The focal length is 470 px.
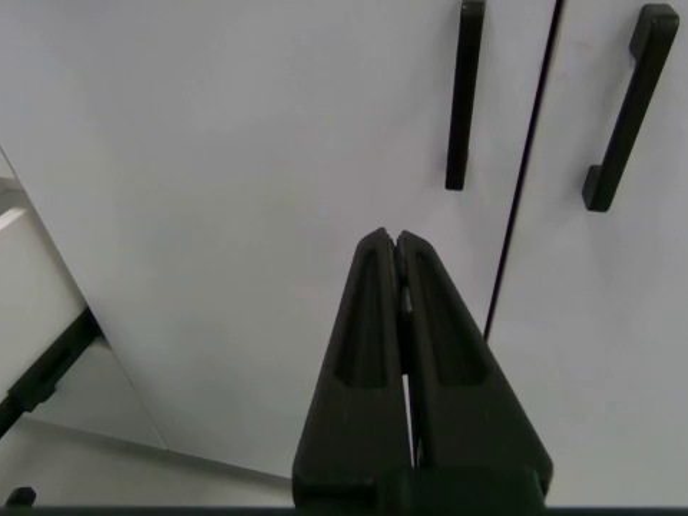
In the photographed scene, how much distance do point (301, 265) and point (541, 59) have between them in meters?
0.224

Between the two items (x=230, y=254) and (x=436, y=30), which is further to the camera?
(x=230, y=254)

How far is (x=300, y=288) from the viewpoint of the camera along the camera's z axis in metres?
0.399

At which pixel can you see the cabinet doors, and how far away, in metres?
(264, 171), 0.323 metres

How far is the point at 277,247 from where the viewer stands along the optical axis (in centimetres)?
37.1

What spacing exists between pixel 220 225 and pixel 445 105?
19.3 cm

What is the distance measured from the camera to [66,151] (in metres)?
0.348

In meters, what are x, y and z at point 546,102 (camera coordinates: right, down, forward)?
(0.115, -0.088, 0.260)

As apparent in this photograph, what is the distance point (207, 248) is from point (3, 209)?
192mm

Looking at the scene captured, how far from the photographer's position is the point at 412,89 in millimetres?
266

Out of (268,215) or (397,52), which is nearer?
(397,52)

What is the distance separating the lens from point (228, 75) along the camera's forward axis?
27.9 cm

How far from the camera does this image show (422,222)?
328mm

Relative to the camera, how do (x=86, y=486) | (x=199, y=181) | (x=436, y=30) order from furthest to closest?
(x=86, y=486)
(x=199, y=181)
(x=436, y=30)

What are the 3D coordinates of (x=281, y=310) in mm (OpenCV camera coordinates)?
(-56, 47, 423)

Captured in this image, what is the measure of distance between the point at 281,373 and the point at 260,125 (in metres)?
0.280

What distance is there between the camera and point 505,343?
15.72 inches

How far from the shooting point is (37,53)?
0.297m
